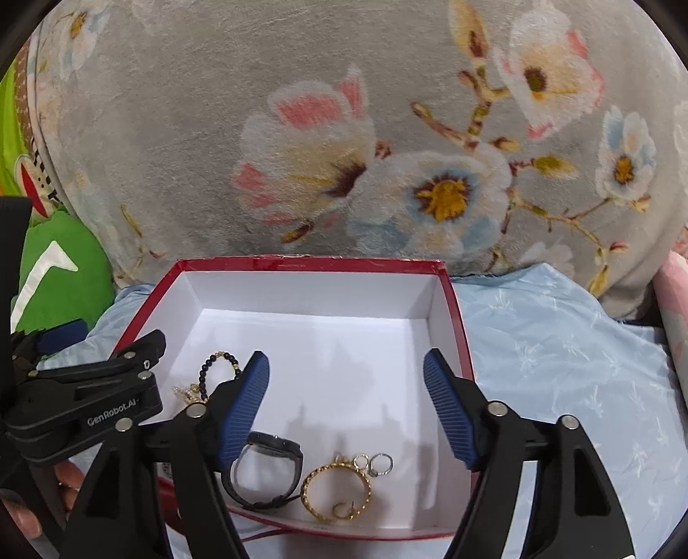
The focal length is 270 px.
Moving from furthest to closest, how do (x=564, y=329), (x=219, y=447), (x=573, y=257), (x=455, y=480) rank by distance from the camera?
(x=573, y=257) → (x=564, y=329) → (x=455, y=480) → (x=219, y=447)

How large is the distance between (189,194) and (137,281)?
0.27 m

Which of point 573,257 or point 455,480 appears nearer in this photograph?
point 455,480

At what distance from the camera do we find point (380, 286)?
11.76 inches

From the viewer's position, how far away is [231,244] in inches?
15.18

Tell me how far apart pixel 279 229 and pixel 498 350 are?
325mm

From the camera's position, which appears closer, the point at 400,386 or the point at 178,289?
the point at 400,386

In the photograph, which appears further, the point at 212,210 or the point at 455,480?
the point at 212,210

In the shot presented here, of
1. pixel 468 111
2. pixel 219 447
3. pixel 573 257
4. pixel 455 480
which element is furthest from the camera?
pixel 573 257

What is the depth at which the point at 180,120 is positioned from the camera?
24.5 cm

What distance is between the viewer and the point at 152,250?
1.269ft

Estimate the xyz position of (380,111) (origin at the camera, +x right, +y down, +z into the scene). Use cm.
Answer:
(3.8, -17.6, 24.5)

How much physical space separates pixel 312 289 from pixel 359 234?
4.20 inches

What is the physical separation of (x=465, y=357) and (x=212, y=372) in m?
0.27

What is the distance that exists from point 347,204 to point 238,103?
18.2 cm

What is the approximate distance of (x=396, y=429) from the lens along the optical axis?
0.741 feet

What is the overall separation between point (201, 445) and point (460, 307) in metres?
0.33

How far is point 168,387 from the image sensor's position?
0.26 metres

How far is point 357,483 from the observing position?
18.7cm

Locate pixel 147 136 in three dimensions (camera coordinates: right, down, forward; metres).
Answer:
(-0.261, -0.192, 0.254)

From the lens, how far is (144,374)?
9.6 centimetres

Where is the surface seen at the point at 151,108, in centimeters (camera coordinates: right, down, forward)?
(-24.3, -21.9, 22.7)

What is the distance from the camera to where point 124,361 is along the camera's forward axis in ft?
0.32
